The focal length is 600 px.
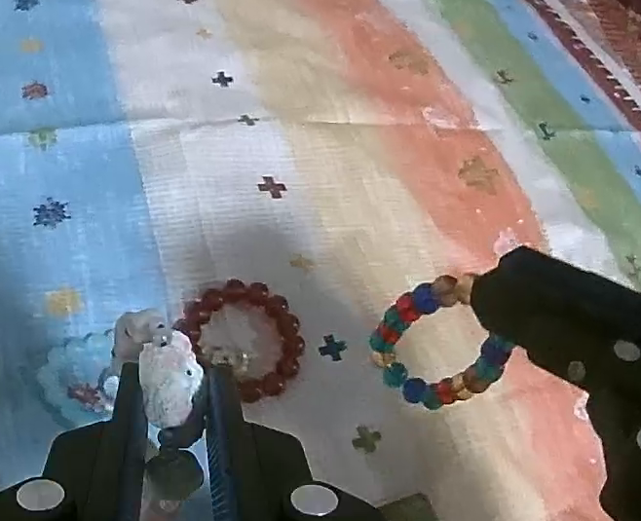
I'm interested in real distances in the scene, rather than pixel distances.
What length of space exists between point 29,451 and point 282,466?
0.213m

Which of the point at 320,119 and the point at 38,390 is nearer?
the point at 38,390

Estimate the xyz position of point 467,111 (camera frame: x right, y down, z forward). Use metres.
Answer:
(0.140, -0.134, 0.533)

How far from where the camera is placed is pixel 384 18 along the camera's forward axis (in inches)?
22.92

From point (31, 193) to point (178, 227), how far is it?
0.093 metres

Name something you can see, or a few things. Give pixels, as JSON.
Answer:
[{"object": "pale bracelet", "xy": [168, 384]}]

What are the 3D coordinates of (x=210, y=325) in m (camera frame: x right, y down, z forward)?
(-0.060, 0.036, 0.325)

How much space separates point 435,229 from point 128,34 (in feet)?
0.929

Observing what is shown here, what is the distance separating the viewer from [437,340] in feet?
1.229

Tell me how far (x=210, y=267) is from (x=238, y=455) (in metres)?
0.262

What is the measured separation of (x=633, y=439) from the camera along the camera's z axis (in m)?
0.103

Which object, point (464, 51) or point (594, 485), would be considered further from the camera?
point (464, 51)

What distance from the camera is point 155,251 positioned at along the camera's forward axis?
0.337 metres

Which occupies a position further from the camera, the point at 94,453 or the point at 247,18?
the point at 247,18

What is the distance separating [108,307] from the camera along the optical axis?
1.017 ft

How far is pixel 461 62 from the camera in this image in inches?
23.09

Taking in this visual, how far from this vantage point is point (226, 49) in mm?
463

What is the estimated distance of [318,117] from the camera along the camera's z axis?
0.448 m
